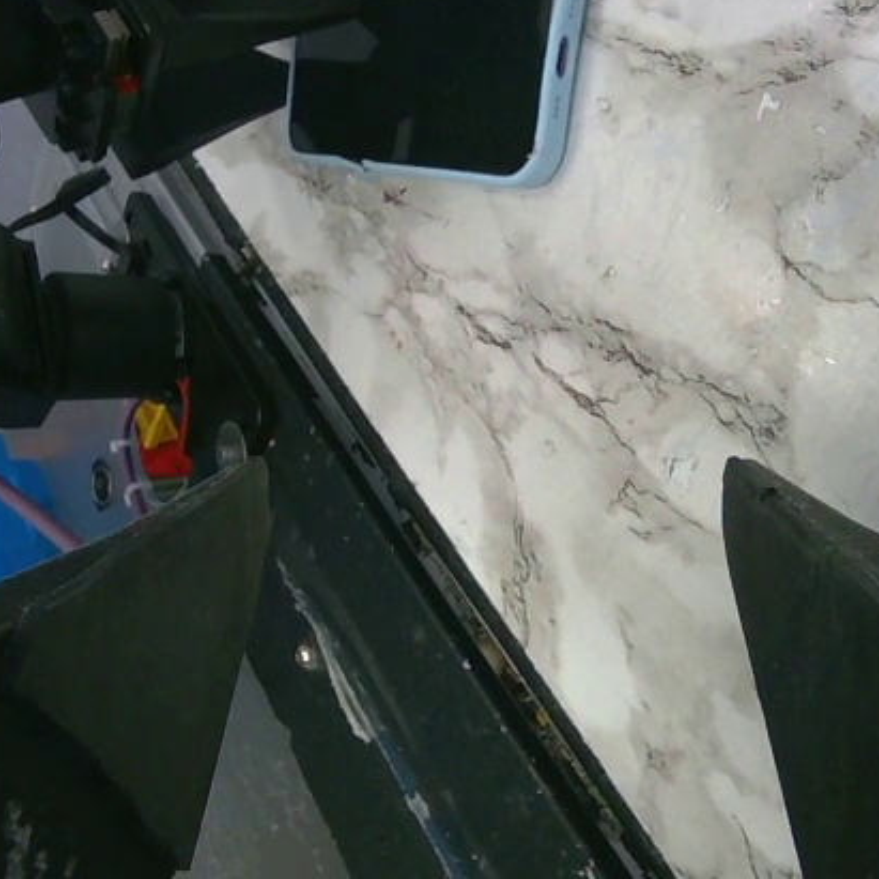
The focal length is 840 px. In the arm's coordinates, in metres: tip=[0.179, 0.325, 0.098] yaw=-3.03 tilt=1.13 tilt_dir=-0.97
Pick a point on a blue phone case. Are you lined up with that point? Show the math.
Blue phone case: at (572, 1)
Where the gripper would land if lowered vertically: (746, 459)
Offset right in the picture ≈ -0.043 m
Offset up in the picture ≈ 0.130 m
Picture right, in the arm's axes = (cos(yaw), sin(yaw)) = (cos(-3.03), sin(-3.03)) = (-0.994, -0.111)
Picture up, in the arm's axes = (-sin(yaw), cos(yaw)) = (0.111, -0.994)
Move = offset right * picture right + offset up * picture up = -0.043 * (-0.994, -0.111) + 0.130 * (0.111, -0.994) = (0.057, -0.124) m
Target = tip + move = (0.179, 0.325) + (0.057, -0.124) = (0.236, 0.201) m
Distance to move = sqrt(0.057^2 + (-0.124)^2) = 0.136 m
Lined up (within 0.02 m)? 0.136 >= 0.02, so no
